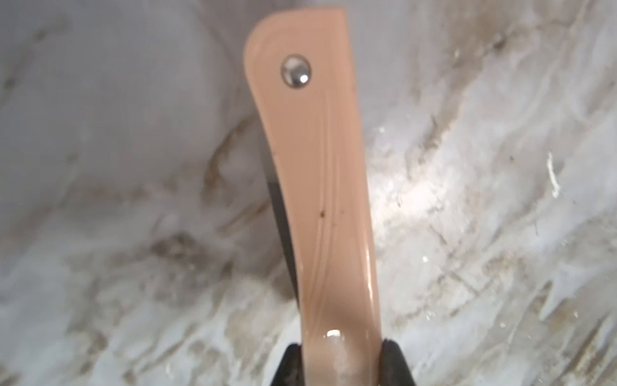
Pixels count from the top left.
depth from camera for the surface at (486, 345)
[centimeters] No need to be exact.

14 centimeters.

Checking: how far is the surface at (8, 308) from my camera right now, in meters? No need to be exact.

0.10 meters.

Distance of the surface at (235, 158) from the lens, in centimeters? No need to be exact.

9 centimeters.

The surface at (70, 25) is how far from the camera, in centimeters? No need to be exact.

7 centimeters.

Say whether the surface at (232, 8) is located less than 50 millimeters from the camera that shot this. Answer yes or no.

No.

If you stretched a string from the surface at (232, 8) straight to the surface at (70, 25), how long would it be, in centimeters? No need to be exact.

3 centimeters.

